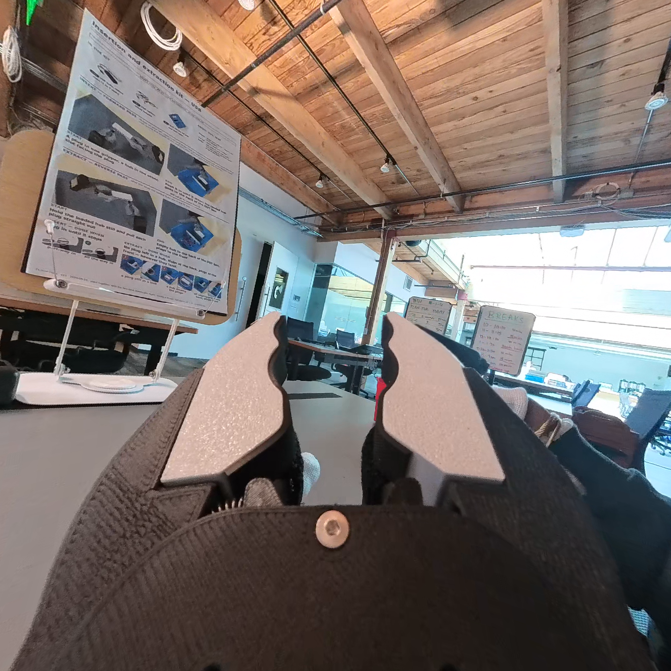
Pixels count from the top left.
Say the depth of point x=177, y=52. 9.8 feet
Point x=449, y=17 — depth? 7.1 feet
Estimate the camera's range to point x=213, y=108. 12.2 feet
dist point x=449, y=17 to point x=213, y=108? 9.8 feet
